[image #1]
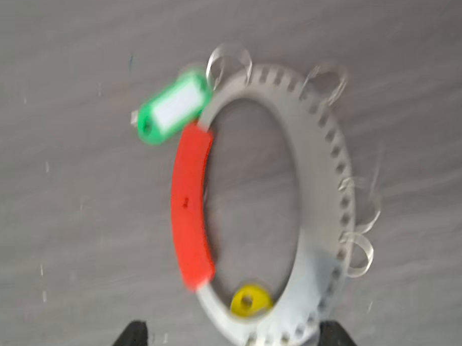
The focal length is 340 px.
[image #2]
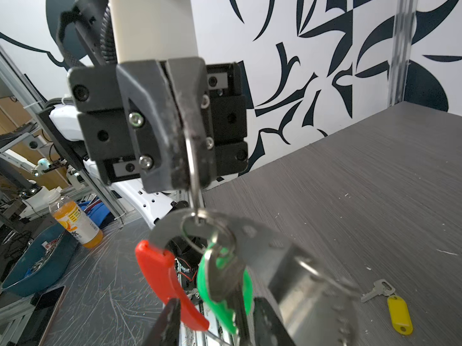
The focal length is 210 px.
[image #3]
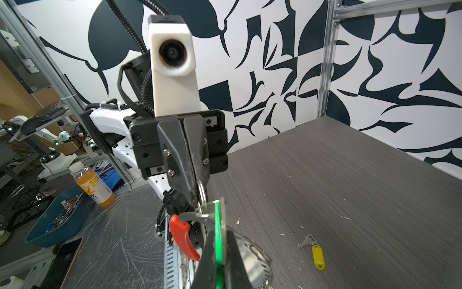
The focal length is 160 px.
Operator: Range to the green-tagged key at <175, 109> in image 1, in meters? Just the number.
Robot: 0.195
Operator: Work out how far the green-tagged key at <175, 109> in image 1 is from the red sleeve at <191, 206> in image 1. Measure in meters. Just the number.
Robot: 0.053
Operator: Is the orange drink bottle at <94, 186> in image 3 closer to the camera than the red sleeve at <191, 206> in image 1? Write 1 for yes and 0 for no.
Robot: 0
